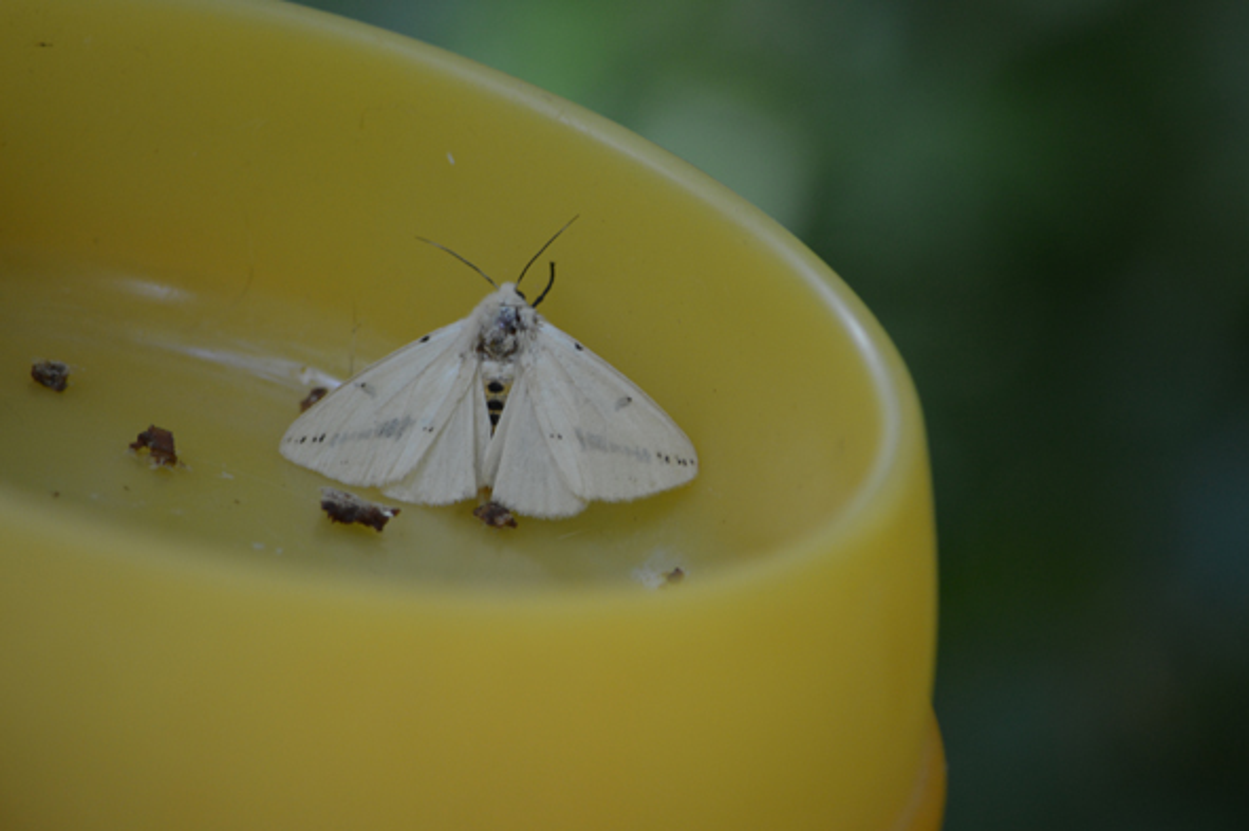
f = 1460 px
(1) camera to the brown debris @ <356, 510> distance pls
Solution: It's about 138 mm away.
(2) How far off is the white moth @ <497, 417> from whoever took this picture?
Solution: Around 144 mm.
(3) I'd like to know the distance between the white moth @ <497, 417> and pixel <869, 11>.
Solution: Straight line: 77 mm.
